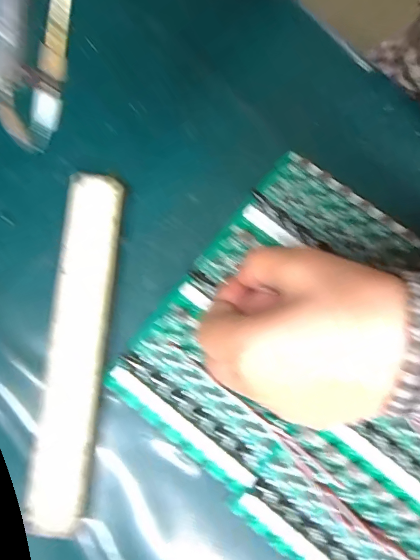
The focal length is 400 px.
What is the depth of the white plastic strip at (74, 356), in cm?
23.4
